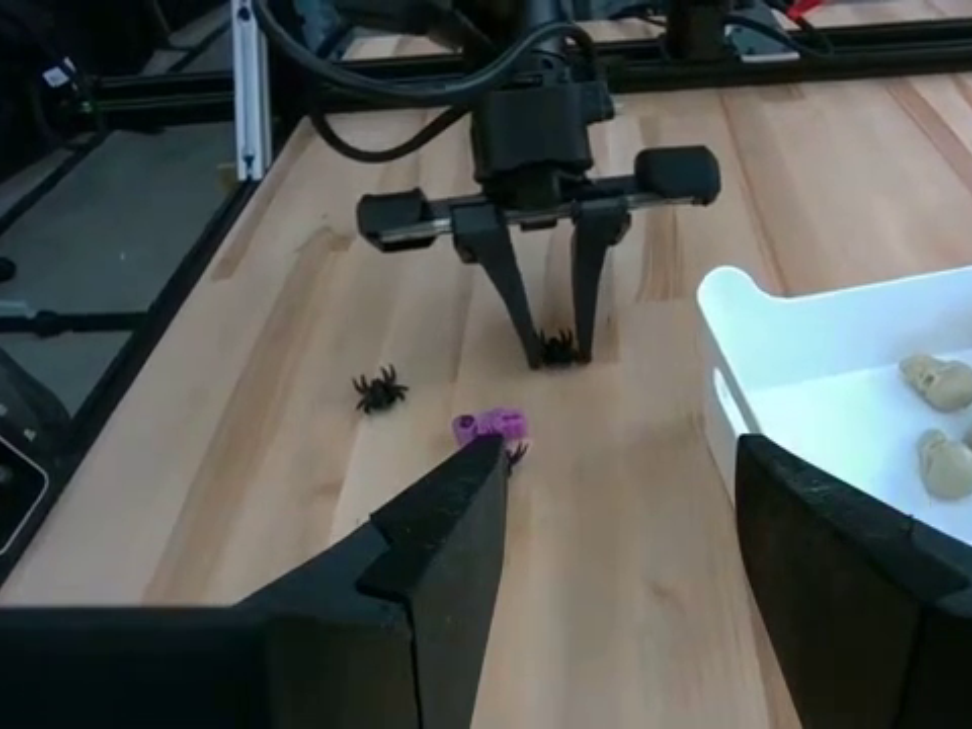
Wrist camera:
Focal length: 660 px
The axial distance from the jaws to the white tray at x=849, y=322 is 19.7 centimetres.
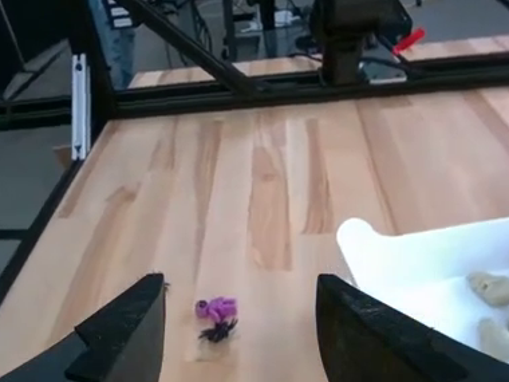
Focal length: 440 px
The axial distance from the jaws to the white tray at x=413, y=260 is 21.2 centimetres.
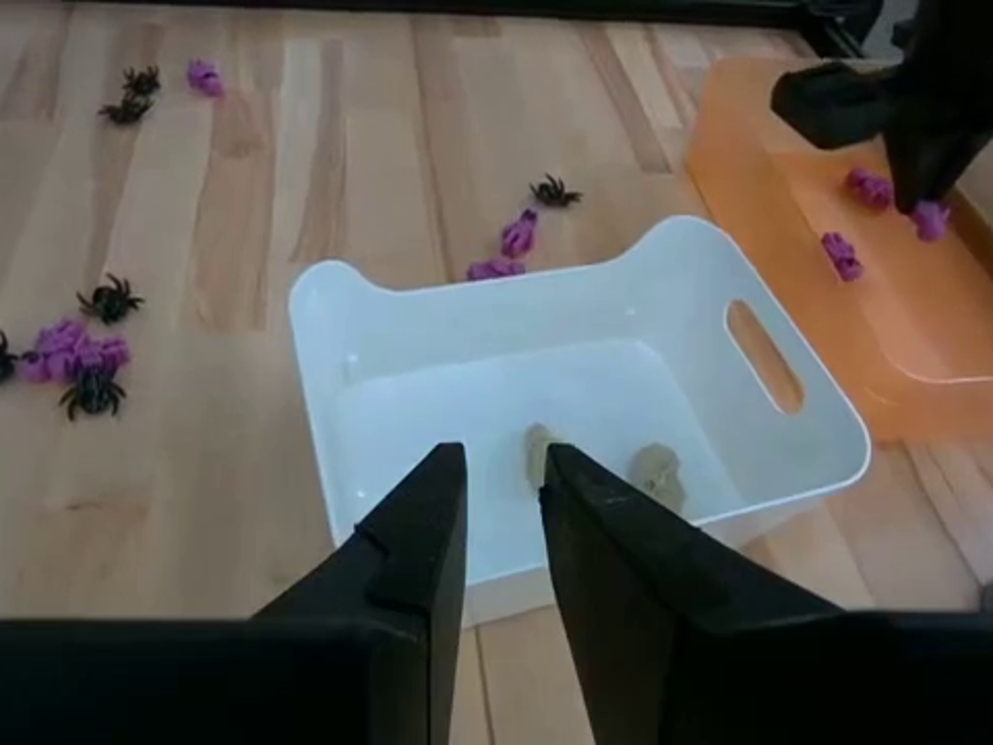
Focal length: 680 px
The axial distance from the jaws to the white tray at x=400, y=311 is 19.0 centimetres.
